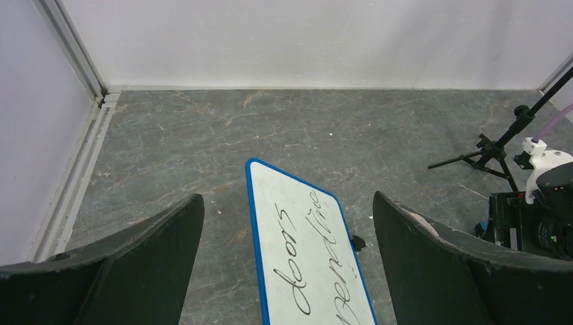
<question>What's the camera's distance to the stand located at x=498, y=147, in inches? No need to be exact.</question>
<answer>22</answer>
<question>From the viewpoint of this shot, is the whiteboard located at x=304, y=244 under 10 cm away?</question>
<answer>no</answer>
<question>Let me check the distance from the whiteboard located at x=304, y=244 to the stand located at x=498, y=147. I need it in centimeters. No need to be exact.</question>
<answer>44</answer>
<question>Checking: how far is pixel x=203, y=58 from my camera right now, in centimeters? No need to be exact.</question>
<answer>65</answer>
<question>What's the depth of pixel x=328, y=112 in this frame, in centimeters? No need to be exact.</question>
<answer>68</answer>
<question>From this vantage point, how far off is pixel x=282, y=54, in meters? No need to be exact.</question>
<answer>0.67</answer>
